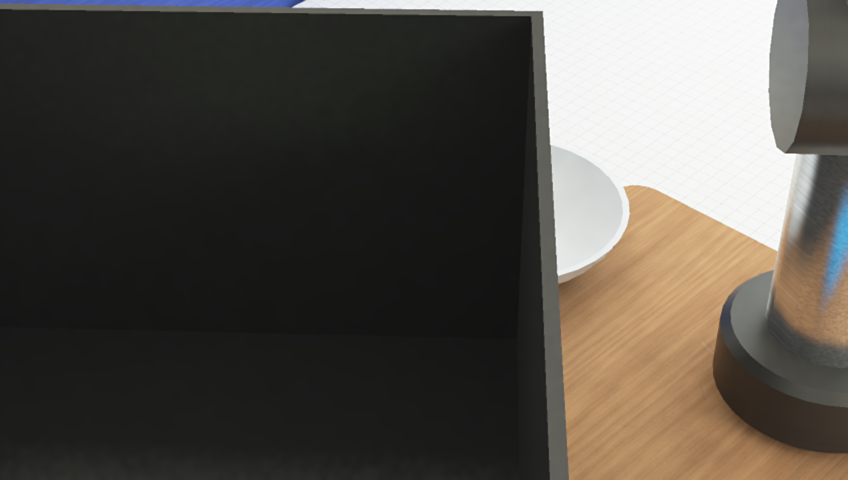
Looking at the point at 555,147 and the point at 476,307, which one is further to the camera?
the point at 555,147

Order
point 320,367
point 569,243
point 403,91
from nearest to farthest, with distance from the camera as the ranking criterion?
point 403,91 → point 320,367 → point 569,243

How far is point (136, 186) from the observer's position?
58.4 centimetres

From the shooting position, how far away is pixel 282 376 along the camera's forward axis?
0.610 m

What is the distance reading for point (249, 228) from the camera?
59.6cm

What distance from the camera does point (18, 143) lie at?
57.3 centimetres

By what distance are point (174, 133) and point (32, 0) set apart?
0.225 m

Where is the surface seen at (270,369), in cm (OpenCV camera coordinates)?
(-6.9, 5.8, 61.3)

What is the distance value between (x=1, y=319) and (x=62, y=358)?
3.9cm

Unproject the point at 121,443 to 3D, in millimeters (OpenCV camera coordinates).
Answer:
(-128, 86, 578)

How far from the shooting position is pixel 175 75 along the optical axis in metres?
0.550

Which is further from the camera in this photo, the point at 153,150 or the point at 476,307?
the point at 476,307

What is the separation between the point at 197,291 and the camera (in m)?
0.619

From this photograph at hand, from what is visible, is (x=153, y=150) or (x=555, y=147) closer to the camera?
(x=153, y=150)

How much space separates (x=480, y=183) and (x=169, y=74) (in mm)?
136

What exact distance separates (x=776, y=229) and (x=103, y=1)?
15.59 inches

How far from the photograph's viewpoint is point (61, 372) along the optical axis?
0.613 metres

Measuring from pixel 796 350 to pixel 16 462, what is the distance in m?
0.330

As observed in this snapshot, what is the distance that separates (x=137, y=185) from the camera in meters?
0.584

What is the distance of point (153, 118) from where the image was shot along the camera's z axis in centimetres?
56.3

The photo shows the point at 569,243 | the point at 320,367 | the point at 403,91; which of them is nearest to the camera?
the point at 403,91

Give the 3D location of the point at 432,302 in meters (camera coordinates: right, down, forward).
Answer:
(0.004, 0.028, 0.617)

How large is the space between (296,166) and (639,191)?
0.226m
